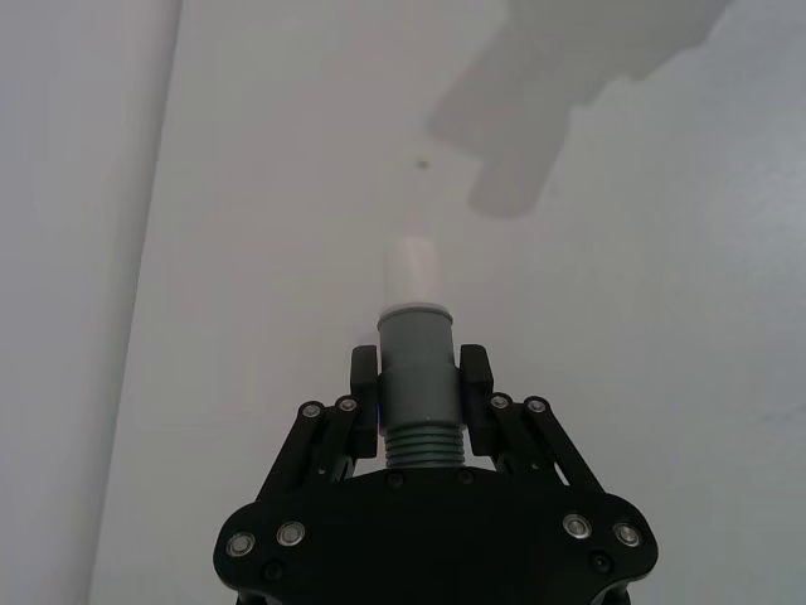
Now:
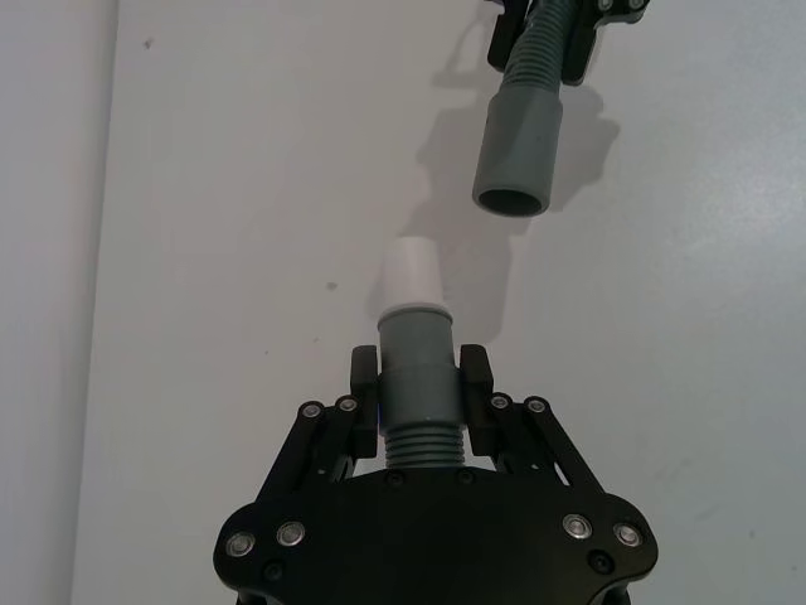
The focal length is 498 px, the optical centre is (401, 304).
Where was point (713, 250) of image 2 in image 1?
out of view
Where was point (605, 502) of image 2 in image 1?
on the gripper
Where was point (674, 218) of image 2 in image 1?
out of view
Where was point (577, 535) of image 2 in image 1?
on the gripper
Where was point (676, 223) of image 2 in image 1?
out of view
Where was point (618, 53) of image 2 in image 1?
out of view
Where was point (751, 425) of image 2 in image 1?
out of view
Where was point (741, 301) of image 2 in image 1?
out of view
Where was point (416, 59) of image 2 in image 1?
out of view
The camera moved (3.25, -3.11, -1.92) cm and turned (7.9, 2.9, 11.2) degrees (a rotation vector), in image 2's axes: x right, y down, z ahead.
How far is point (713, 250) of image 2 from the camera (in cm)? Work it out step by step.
Match in image 1: out of view, so can't triangulate
Depth by eye ~ 19.1 cm
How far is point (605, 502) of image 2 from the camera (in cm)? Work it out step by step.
Match in image 1: it moves with the camera, so can't triangulate
Depth by eye ~ 9.8 cm
